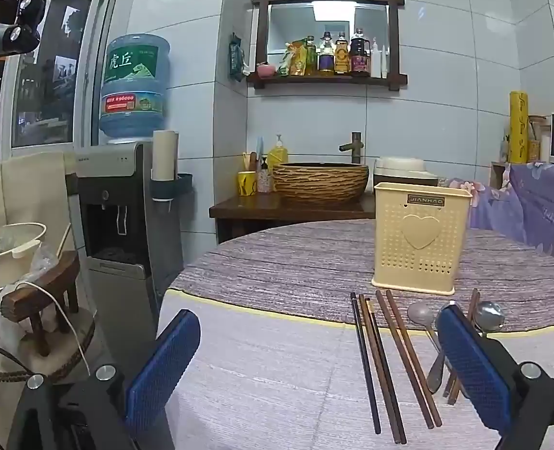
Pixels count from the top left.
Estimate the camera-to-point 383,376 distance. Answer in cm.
24.4 cm
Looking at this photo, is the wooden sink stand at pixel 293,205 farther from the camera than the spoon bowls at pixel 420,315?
yes
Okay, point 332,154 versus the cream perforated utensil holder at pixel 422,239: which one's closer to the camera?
the cream perforated utensil holder at pixel 422,239
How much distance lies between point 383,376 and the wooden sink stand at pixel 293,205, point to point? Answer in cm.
86.0 cm
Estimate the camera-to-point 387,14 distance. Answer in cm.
114.3 cm
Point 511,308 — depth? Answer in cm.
31.4 cm
